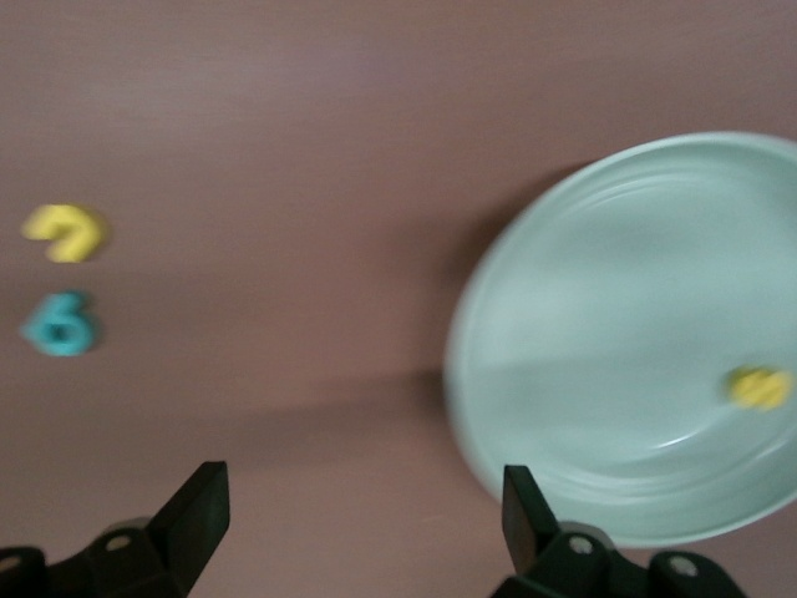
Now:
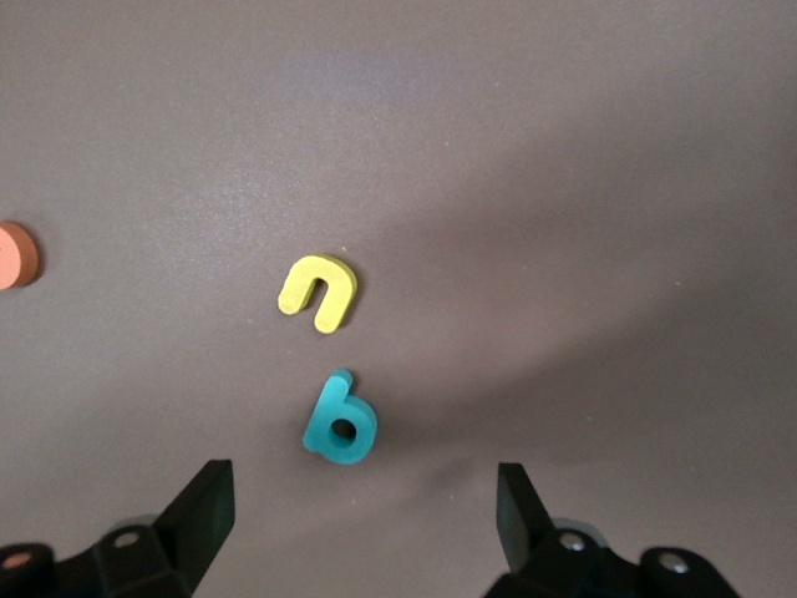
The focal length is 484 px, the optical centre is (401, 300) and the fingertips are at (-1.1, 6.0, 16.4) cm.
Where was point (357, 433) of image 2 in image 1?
[70, 336]
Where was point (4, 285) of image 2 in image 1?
out of view
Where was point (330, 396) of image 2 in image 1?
[54, 306]
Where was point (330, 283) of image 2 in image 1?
[77, 229]
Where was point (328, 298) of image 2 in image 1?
[71, 239]
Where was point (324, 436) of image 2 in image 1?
[39, 331]
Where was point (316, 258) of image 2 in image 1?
[69, 209]
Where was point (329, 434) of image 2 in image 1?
[44, 331]
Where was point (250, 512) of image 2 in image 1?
out of view
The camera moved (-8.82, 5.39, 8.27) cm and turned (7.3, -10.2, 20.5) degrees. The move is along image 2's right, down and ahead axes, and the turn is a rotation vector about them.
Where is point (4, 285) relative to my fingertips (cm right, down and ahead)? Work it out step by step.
Same point in image 1: out of view, so can't triangulate
Estimated depth ~ 17.9 cm
Right of the camera ~ -14.9 cm
Down from the camera ~ -0.6 cm
From the fingertips = (right, down, depth) - fingertips = (-14.9, -0.6, 17.9) - (-1.1, 6.0, 16.4) = (-13.8, -6.6, 1.5) cm
Is that point where the fingertips would close? no
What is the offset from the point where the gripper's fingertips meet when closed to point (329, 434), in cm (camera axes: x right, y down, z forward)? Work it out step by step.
Same point in image 1: (44, 331)
Lens distortion: small
Without the rotation = (44, 331) rotated by (-7.3, 10.2, -20.5) degrees = (193, 487)
Disparity in x = 193 - 329 = -136 px
Pixels from centre = 193 - 401 = -208 px
Depth = (focal length * move right - pixels from centre * move ahead) / disparity = (484 * (-8.82) - (-208) * 8.27) / (-136) = (-4268.88 - (-1720.16)) / (-136) = -2548.72 / (-136) = 18.7 cm
Right of the camera = (x - centre x) * depth / focal length = (329 - 401) * 18.7 / 484 = -2.8 cm
Down from the camera = (y - centre y) * depth / focal length = (434 - 300) * 18.7 / 484 = 5.2 cm
From the fingertips = (right, down, depth) - fingertips = (-2.8, 5.2, 18.7) - (-1.1, 6.0, 16.4) = (-1.7, -0.8, 2.3) cm
Is that point where the fingertips would close? no
